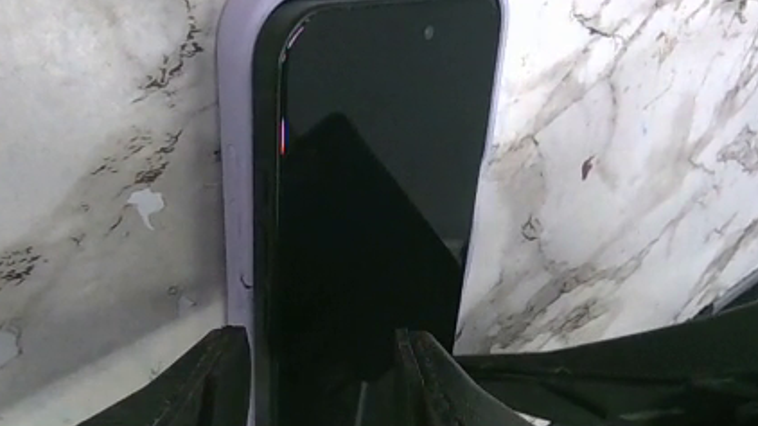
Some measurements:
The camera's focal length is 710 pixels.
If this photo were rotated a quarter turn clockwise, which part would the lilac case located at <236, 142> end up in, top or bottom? top
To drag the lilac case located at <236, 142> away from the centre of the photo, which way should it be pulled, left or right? left
